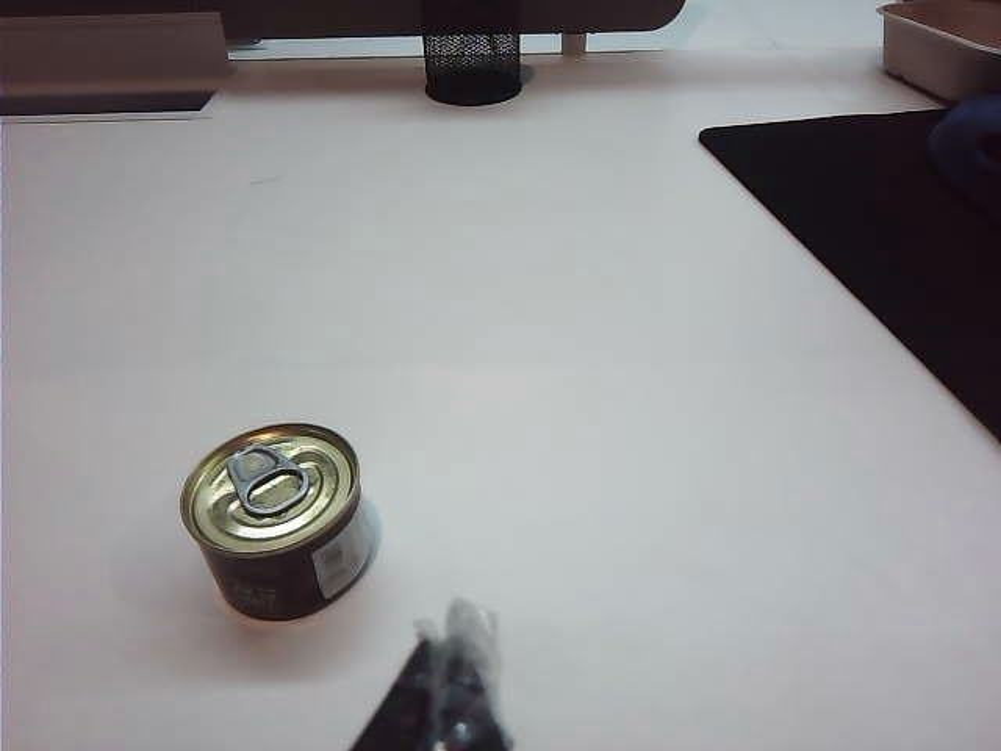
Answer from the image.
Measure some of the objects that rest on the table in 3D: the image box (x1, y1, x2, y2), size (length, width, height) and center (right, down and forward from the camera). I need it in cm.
small tin can: [180, 424, 374, 621]; [5.3, 5.2, 3.6]; [-7.1, 4.9, 23.6] cm

